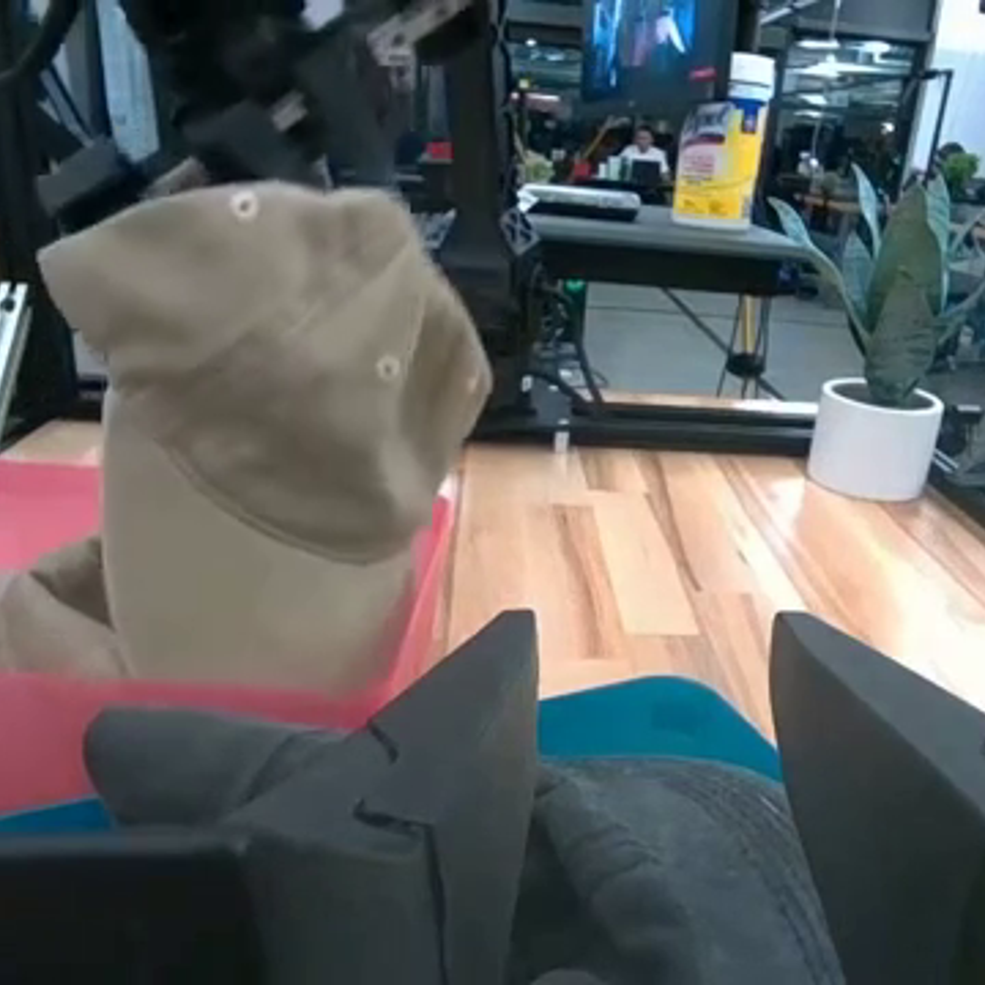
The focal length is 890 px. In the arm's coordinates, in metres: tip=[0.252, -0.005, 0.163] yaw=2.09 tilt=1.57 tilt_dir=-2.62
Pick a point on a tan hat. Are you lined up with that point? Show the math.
Tan hat: at (272, 436)
Where the gripper would land, going straight down: below the image
Offset right in the image: about -0.102 m
Offset up in the image: about 0.166 m
Image right, in the arm's axes = (cos(yaw), sin(yaw)) = (cos(2.09), sin(2.09)) = (-0.496, 0.868)
Image up, in the arm's axes = (-sin(yaw), cos(yaw)) = (-0.868, -0.496)
Move = offset right * image right + offset up * image up = -0.102 * (-0.496, 0.868) + 0.166 * (-0.868, -0.496) = (-0.093, -0.171) m
Target = tip + move = (0.252, -0.005) + (-0.093, -0.171) = (0.159, -0.176) m
Distance to move = sqrt((-0.093)^2 + (-0.171)^2) = 0.195 m
Lined up (within 0.02 m)? 0.195 >= 0.02, so no
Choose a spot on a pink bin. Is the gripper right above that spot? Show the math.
Pink bin: at (12, 734)
Where the gripper would land, going straight down: below the image
Offset right in the image: about -0.188 m
Offset up in the image: about 0.152 m
Image right, in the arm's axes = (cos(yaw), sin(yaw)) = (cos(2.09), sin(2.09)) = (-0.496, 0.868)
Image up, in the arm's axes = (-sin(yaw), cos(yaw)) = (-0.868, -0.496)
Move = offset right * image right + offset up * image up = -0.188 * (-0.496, 0.868) + 0.152 * (-0.868, -0.496) = (-0.039, -0.239) m
Target = tip + move = (0.252, -0.005) + (-0.039, -0.239) = (0.213, -0.244) m
Distance to move = sqrt((-0.039)^2 + (-0.239)^2) = 0.242 m
Lined up (within 0.02 m)? 0.242 >= 0.02, so no
